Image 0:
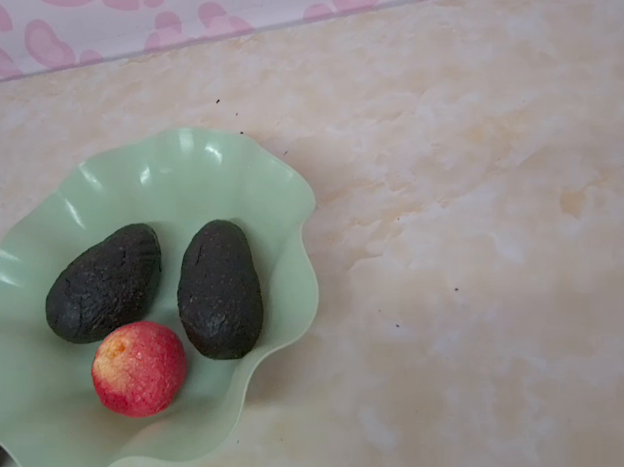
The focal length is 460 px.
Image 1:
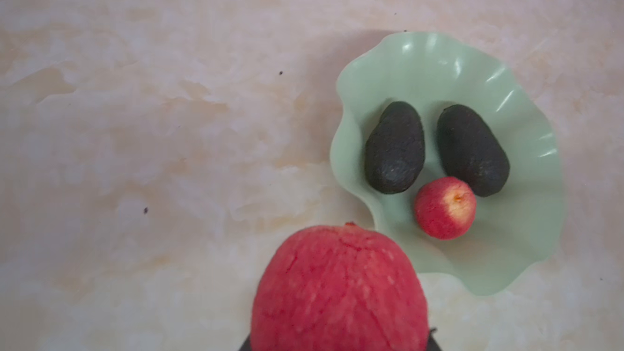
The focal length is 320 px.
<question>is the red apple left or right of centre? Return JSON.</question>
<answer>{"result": "right"}</answer>
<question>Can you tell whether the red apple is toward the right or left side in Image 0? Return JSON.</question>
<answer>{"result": "left"}</answer>
